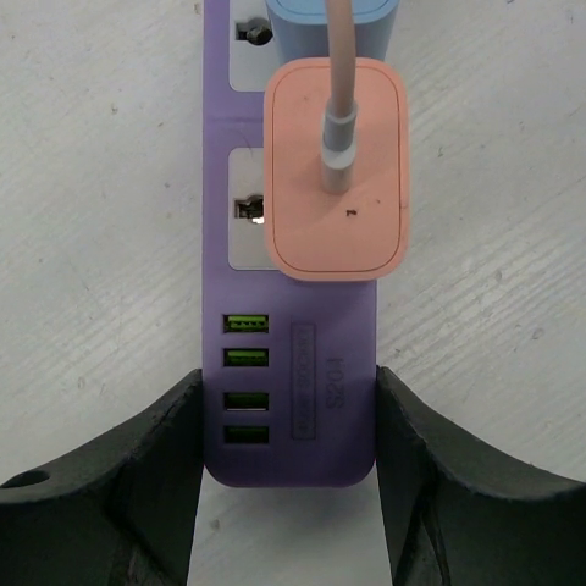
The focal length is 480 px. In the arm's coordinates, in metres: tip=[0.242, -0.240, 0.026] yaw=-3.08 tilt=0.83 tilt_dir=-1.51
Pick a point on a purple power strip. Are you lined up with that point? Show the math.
Purple power strip: at (314, 438)
Where the gripper would land, going straight down: (294, 375)
Gap right in the picture ≈ 0.006 m
Gap up in the picture ≈ -0.013 m
Picture right, in the arm's axes = (cos(yaw), sin(yaw)) = (cos(-3.08), sin(-3.08)) = (-0.998, -0.062)
Picture up, in the arm's axes = (-sin(yaw), cos(yaw)) = (0.062, -0.998)
Move = gap right × picture right + gap up × picture up = 0.006 × (-0.998, -0.062) + (-0.013) × (0.062, -0.998) = (-0.007, 0.013) m
Goal = tip + move = (0.242, -0.240) + (-0.007, 0.013) = (0.235, -0.227) m
Length of the move = √((-0.007)² + 0.013²) = 0.015 m
Lined up (within 0.02 m)? 0.015 < 0.02, so yes
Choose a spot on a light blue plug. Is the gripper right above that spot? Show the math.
Light blue plug: at (297, 21)
Where the gripper would land, going straight down: (294, 375)
Gap right in the picture ≈ 0.003 m
Gap up in the picture ≈ 0.081 m
Picture right, in the arm's axes = (cos(yaw), sin(yaw)) = (cos(-3.08), sin(-3.08)) = (-0.998, -0.062)
Picture up, in the arm's axes = (-sin(yaw), cos(yaw)) = (0.062, -0.998)
Move = gap right × picture right + gap up × picture up = 0.003 × (-0.998, -0.062) + 0.081 × (0.062, -0.998) = (0.002, -0.081) m
Goal = tip + move = (0.242, -0.240) + (0.002, -0.081) = (0.244, -0.321) m
Length of the move = √(0.002² + (-0.081)²) = 0.081 m
Lined up (within 0.02 m)? 0.081 ≥ 0.02, so no
